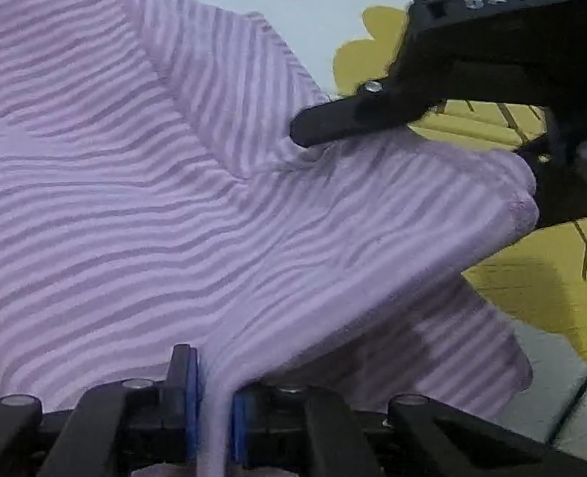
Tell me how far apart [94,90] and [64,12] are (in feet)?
0.17

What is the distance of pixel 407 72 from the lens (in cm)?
18.2

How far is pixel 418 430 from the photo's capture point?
82mm

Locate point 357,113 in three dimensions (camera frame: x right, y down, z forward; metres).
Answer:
(0.023, -0.044, 0.191)

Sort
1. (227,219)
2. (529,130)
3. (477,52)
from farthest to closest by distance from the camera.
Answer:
(529,130) → (227,219) → (477,52)

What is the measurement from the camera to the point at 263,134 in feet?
0.82

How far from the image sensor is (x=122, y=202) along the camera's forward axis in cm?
20.9

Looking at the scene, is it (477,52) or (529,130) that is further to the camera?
(529,130)

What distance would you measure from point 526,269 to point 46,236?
0.948 ft

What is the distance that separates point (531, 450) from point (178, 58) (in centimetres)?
23.9

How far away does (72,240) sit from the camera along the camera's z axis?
18.3 centimetres

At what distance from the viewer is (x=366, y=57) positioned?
43.7 centimetres

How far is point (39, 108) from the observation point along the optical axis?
231 mm

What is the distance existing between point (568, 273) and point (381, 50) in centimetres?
24.2

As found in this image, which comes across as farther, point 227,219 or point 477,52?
point 227,219

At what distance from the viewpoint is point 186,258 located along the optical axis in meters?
0.20

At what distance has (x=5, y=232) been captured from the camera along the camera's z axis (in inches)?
6.99

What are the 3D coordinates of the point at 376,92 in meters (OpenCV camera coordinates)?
(0.030, -0.051, 0.189)

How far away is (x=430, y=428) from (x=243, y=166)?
178 millimetres

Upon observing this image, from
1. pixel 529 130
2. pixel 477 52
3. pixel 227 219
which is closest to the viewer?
pixel 477 52

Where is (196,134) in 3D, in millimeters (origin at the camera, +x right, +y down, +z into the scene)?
(-45, -48, 249)

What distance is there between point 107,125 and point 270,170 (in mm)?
79
